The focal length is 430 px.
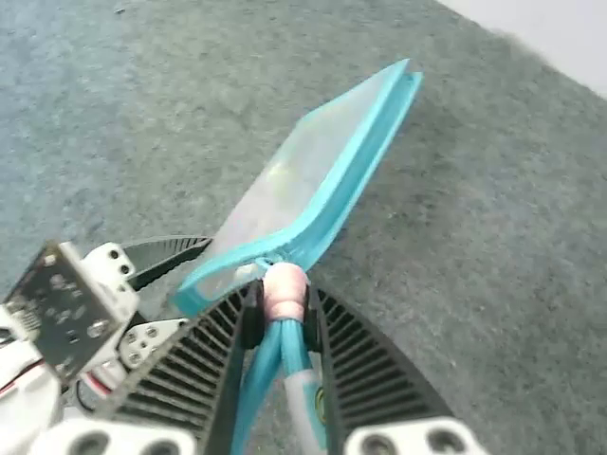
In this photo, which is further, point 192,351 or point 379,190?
point 379,190

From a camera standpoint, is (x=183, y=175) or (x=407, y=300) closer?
(x=407, y=300)

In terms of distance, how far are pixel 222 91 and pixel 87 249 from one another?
0.664 feet

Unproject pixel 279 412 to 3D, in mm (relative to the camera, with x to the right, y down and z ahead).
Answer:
(-25, 140, 324)

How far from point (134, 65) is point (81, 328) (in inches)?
14.23

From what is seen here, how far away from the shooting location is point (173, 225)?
0.386 m

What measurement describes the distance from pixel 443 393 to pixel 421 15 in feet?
1.324

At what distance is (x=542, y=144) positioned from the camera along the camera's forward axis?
430 mm

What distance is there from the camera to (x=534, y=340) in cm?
34.6

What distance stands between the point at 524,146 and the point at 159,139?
1.187ft

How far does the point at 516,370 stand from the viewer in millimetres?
337

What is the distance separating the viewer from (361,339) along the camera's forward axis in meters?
0.106

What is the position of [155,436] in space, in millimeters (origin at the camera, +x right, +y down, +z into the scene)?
(-27, 36, 73)

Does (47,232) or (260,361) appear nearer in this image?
(260,361)

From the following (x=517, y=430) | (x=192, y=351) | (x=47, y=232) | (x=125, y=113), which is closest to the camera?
(x=192, y=351)

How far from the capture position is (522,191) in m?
0.410

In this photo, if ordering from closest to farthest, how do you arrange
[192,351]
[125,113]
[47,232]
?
[192,351], [47,232], [125,113]

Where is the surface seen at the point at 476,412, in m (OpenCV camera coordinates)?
(0.124, 0.140, 0.326)

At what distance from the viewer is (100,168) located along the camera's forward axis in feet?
1.334

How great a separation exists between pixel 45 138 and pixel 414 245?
1.205 feet

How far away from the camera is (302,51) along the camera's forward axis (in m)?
0.467

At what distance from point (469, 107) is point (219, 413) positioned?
0.434 m

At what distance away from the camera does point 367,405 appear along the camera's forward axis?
86 millimetres
